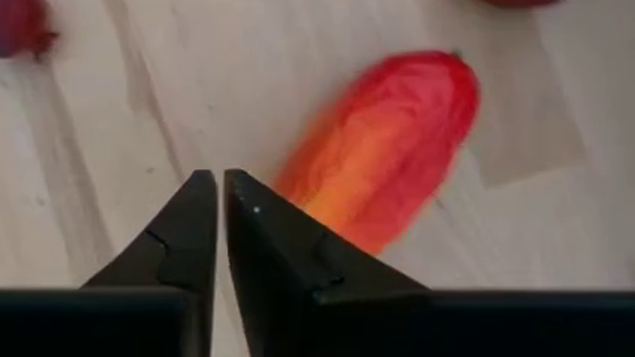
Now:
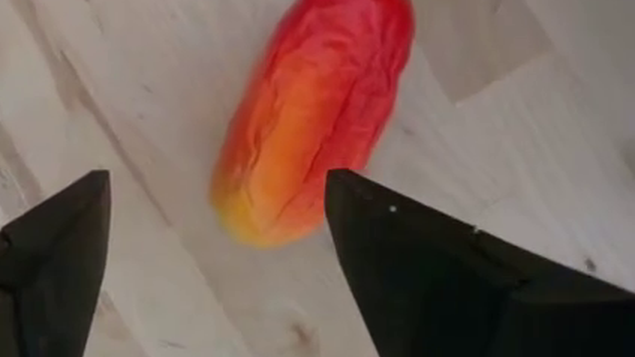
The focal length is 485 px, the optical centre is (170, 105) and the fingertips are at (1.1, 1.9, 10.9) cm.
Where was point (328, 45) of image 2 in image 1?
[401, 110]
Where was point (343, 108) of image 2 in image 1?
[403, 168]
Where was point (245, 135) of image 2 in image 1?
[307, 171]
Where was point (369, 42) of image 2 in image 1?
[437, 115]
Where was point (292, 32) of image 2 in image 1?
[370, 90]
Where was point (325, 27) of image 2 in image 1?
[402, 93]
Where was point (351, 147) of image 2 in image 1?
[401, 204]
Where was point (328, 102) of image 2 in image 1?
[391, 160]
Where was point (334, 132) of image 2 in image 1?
[390, 187]
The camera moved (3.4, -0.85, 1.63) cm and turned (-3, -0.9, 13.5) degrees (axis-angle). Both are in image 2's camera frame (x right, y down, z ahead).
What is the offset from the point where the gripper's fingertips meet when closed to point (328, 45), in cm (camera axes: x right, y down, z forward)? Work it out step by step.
Match in image 1: (401, 110)
Lens distortion: small
With the camera's turn undone = (401, 110) rotated by (3, 0.9, -13.5) degrees = (403, 29)
Parallax in x = 403 - 328 = 75 px
Pixels from centre = 403 - 170 = 233 px
Depth = (focal length * move right - pixels from centre * move ahead) / parallax = (485 * 3.4 - 233 * 1.63) / 75 = (1649 - 379.79) / 75 = 1269.21 / 75 = 16.9 cm
Right of the camera = (x - centre x) * depth / focal length = (328 - 170) * 16.9 / 485 = 5.5 cm
Down from the camera = (y - centre y) * depth / focal length = (45 - 105) * 16.9 / 485 = -2.1 cm
Offset = (right, down, depth) - fingertips = (5.5, -2.1, 16.9) - (1.1, 1.9, 10.9) = (4.4, -4.0, 6.0) cm
Between the fingers? no
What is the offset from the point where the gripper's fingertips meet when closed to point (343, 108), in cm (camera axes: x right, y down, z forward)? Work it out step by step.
Match in image 1: (403, 168)
Lens distortion: small
With the camera's turn undone = (403, 168) rotated by (3, 0.9, -13.5) degrees = (417, 86)
Parallax in x = 417 - 343 = 74 px
Pixels from centre = 417 - 170 = 247 px
Depth = (focal length * move right - pixels from centre * move ahead) / parallax = (485 * 3.4 - 247 * 1.63) / 74 = (1649 - 402.61) / 74 = 1246.39 / 74 = 16.8 cm
Right of the camera = (x - centre x) * depth / focal length = (343 - 170) * 16.8 / 485 = 6.0 cm
Down from the camera = (y - centre y) * depth / focal length = (108 - 105) * 16.8 / 485 = 0.1 cm
Offset = (right, down, depth) - fingertips = (6.0, 0.1, 16.8) - (1.1, 1.9, 10.9) = (4.9, -1.8, 5.9) cm
Between the fingers? no
